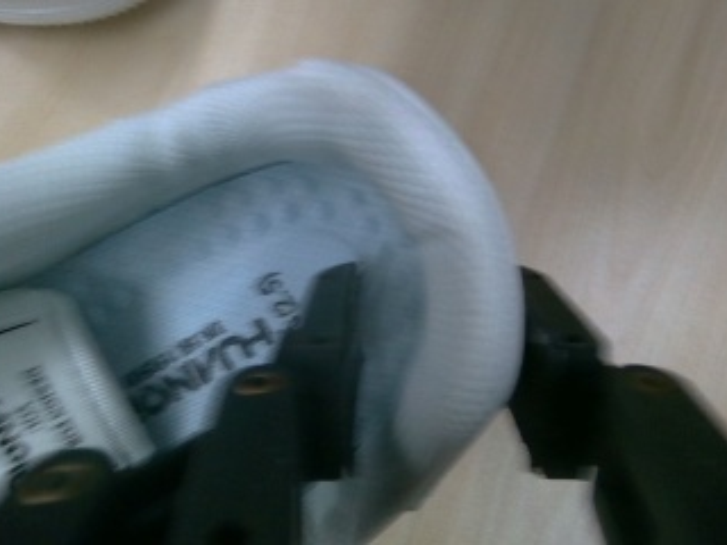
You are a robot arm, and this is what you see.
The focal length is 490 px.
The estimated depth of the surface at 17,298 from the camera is 114 mm.
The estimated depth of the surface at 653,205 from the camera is 162 mm.
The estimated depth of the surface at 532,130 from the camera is 161 mm.
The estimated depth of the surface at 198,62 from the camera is 157 mm.
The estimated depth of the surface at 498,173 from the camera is 159 mm.
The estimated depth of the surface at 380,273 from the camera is 127 mm.
